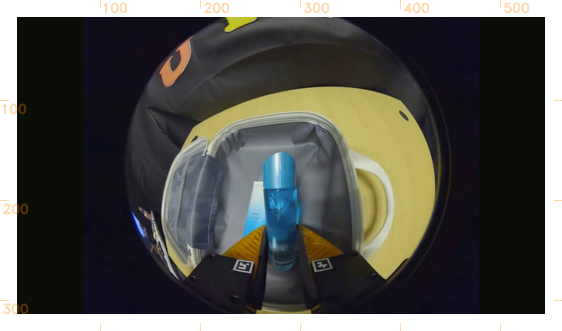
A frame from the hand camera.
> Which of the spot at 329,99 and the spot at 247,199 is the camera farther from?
spot at 329,99
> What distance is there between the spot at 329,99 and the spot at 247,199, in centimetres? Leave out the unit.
38.0
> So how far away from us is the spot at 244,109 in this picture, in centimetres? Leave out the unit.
44.2
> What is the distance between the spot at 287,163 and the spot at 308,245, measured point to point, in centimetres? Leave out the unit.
9.7
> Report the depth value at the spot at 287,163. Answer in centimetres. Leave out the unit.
13.7
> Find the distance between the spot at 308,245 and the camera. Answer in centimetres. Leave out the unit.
10.2
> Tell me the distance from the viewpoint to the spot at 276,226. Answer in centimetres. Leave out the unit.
12.9
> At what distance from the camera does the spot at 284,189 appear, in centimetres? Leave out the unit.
13.1
